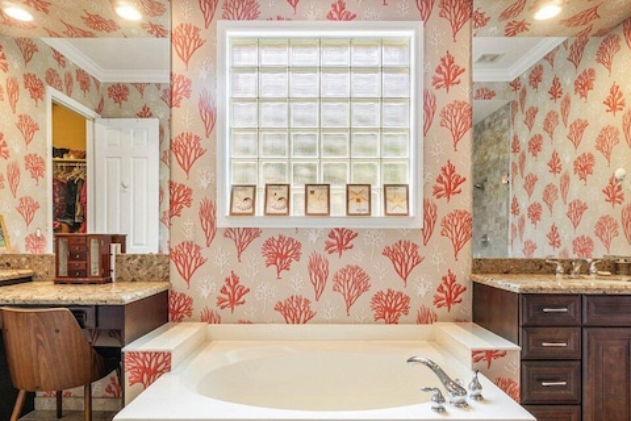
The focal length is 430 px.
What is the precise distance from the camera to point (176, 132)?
253 cm

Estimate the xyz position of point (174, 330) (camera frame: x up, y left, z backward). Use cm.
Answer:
(-65, 76, -228)

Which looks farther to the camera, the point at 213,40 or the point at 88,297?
the point at 213,40

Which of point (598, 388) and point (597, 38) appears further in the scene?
point (597, 38)

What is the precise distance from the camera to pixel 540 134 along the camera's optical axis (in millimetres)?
2552

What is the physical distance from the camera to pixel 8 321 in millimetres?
1914

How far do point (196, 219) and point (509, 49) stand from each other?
211 centimetres

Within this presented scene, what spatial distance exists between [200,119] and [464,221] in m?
1.66

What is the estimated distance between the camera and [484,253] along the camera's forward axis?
2.49 m

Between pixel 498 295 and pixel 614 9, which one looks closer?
pixel 498 295

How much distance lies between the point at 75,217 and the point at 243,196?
1.00m

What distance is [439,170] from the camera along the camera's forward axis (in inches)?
98.2

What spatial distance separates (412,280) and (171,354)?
53.8 inches

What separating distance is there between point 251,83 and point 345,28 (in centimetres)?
63

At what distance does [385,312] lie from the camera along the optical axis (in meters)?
2.47

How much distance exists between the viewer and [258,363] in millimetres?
2148

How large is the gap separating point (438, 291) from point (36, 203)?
2459 millimetres

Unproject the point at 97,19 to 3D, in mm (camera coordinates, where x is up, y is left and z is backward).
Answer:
(1121, 1278, -2605)

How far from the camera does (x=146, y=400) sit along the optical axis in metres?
1.59

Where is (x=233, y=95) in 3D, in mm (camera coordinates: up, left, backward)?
(683, 489, -2598)

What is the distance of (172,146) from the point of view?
253cm
